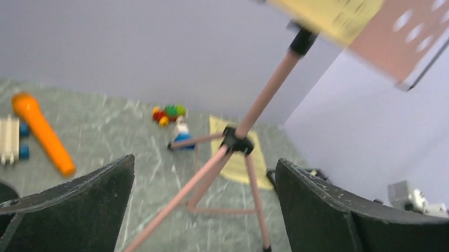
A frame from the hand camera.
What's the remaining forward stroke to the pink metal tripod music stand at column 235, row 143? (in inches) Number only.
6
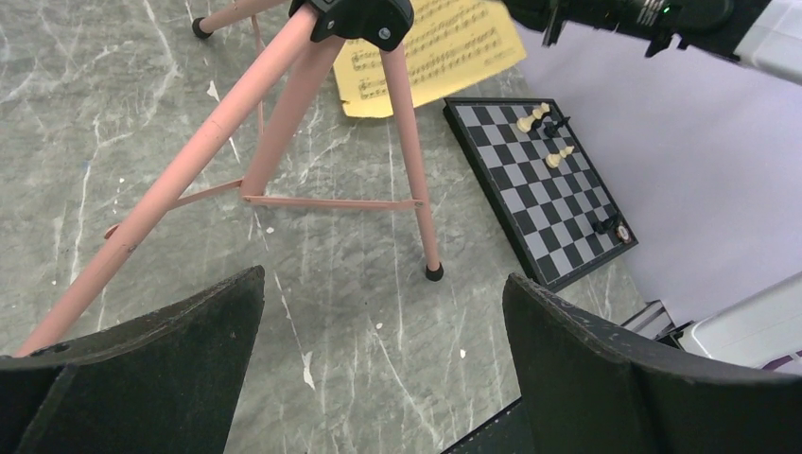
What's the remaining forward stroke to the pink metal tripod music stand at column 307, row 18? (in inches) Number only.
4
